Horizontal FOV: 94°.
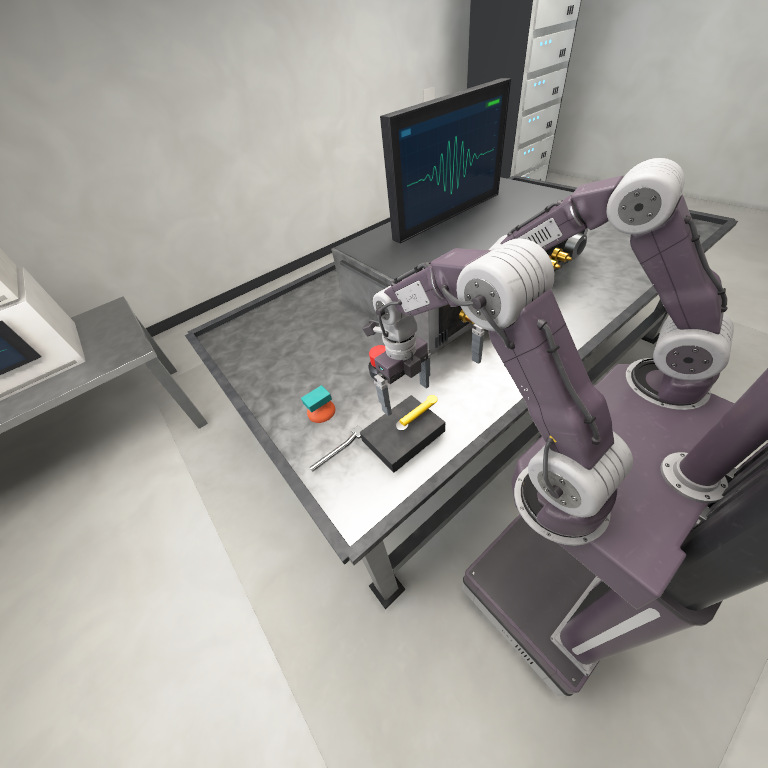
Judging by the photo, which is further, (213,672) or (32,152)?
(32,152)

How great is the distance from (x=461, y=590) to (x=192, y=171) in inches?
124.96

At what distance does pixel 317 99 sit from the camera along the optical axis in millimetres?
2870

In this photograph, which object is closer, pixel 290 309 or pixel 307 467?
pixel 307 467

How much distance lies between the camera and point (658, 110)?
345.1 centimetres

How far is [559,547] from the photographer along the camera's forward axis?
4.243ft

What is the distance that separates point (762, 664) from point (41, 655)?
8.929 ft

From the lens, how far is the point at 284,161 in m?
2.95

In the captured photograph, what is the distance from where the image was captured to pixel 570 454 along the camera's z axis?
0.46m

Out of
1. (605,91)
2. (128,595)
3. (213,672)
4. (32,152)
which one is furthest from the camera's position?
(605,91)

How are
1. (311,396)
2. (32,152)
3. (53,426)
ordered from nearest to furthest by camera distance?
1. (311,396)
2. (32,152)
3. (53,426)

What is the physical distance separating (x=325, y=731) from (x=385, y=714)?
211 millimetres

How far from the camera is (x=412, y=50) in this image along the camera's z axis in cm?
314.8

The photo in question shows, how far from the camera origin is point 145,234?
2.61 metres

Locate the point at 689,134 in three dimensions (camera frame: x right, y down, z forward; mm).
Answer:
(2916, -2381, 3372)

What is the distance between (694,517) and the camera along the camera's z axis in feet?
1.80

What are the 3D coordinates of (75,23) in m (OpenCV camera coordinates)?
(-1.687, -1.971, 1.932)

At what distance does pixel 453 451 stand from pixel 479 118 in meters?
1.33

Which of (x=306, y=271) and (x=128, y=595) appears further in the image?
(x=306, y=271)

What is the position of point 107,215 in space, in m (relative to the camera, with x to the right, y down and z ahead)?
(-1.895, -1.155, 2.422)

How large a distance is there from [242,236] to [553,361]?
127.33 inches

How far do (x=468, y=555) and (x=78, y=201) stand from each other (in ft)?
10.29

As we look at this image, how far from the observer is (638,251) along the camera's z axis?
586mm
